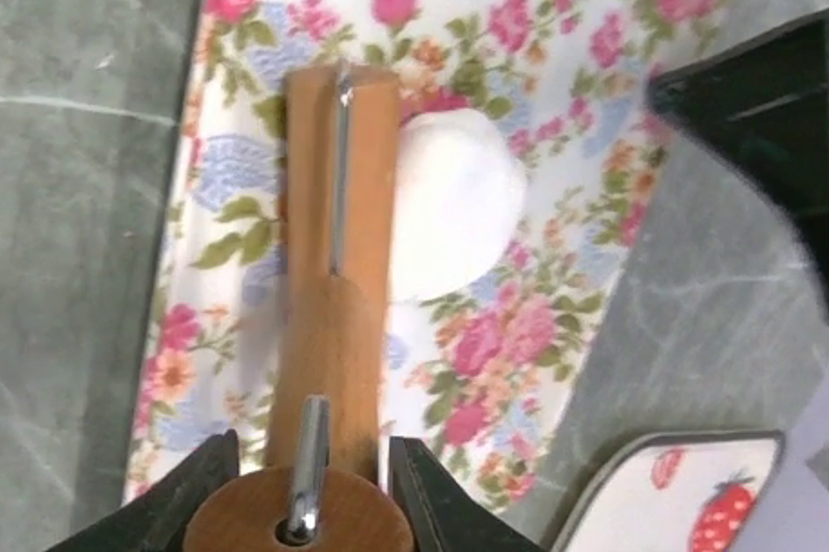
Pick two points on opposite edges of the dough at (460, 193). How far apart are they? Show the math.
Physical span ~ 6.1 cm
Opposite edges: (455, 290), (465, 109)
Span in pixels = sqrt((465 - 455)**2 + (290 - 109)**2) = 181 px
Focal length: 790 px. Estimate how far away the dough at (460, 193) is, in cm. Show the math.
Distance = focal length * physical span / span in pixels = 790 * 6.1 / 181 = 26.6 cm
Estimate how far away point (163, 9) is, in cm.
19.5
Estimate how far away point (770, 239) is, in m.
0.45
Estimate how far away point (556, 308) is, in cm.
34.7
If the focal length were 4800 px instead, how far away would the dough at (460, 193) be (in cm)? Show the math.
Distance = focal length * physical span / span in pixels = 4800 * 6.1 / 181 = 161.8 cm
